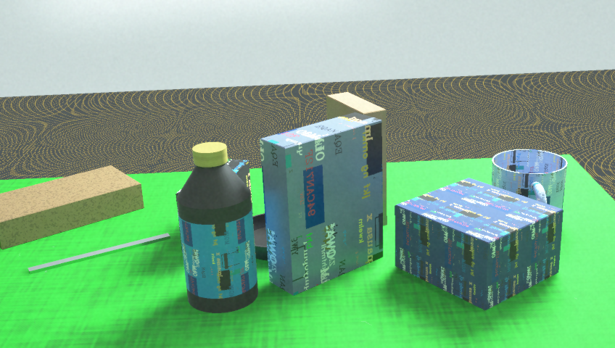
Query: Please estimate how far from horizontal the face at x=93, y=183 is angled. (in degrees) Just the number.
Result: 0
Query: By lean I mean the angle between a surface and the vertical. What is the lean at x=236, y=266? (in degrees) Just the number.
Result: 0
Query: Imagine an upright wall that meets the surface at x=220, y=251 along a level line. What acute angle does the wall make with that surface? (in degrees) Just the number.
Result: 0
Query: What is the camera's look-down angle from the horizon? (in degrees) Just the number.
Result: 21
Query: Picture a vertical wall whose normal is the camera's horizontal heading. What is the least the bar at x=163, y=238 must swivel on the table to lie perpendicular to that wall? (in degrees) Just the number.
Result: 62
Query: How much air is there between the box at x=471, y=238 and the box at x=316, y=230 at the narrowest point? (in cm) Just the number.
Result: 2.2
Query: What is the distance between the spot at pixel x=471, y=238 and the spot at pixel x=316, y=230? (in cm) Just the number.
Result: 14.2
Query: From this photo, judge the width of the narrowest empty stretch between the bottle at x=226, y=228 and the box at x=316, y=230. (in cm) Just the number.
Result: 1.5
